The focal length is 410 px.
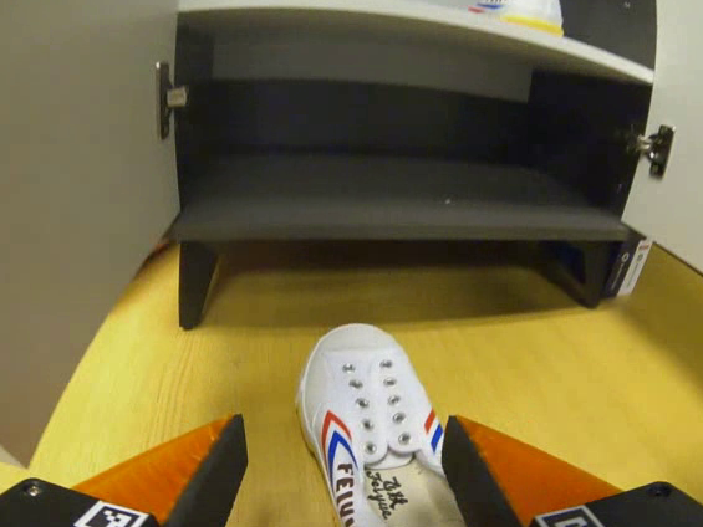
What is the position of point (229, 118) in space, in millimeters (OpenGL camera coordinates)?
(-162, 220, -481)

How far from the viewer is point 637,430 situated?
0.798ft

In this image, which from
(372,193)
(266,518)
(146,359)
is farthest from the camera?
(372,193)

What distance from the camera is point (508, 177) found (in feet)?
1.489

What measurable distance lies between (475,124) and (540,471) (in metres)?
0.564

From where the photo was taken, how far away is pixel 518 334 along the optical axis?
367mm

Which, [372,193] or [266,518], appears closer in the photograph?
[266,518]

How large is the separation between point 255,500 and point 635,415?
12.35 inches

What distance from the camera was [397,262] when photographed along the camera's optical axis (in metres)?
0.484

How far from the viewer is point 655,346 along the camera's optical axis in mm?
341

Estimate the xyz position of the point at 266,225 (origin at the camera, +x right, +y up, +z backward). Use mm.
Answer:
(-62, 32, -286)

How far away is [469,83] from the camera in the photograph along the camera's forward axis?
1.680 feet

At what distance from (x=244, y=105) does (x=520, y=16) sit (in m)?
0.361

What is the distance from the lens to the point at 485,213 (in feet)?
1.115

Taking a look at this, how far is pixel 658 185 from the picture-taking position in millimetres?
294

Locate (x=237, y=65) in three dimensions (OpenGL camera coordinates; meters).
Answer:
(-0.148, 0.293, -0.443)

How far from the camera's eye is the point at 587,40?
1.247ft

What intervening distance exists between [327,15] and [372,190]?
18.5 cm

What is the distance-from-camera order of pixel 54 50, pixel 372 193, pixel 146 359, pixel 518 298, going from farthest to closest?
pixel 518 298 > pixel 372 193 > pixel 146 359 > pixel 54 50

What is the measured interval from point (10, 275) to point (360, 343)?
0.229m

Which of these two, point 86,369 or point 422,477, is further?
point 86,369

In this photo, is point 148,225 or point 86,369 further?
point 86,369

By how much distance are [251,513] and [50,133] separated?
25.1cm
